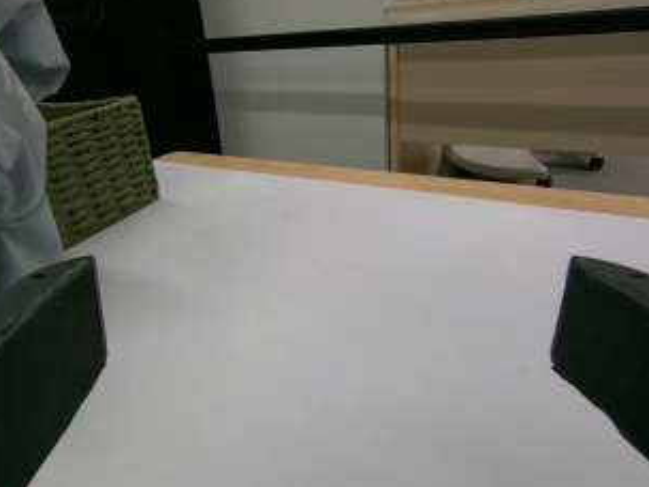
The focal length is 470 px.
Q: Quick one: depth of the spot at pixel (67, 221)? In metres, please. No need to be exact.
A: ~0.4 meters
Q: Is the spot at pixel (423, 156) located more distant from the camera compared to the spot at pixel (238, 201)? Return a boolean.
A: true
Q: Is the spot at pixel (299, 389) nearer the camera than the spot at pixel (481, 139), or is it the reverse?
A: the spot at pixel (299, 389)
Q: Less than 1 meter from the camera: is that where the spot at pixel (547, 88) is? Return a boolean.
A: false
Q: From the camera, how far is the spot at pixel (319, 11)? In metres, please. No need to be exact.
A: ~1.5 meters
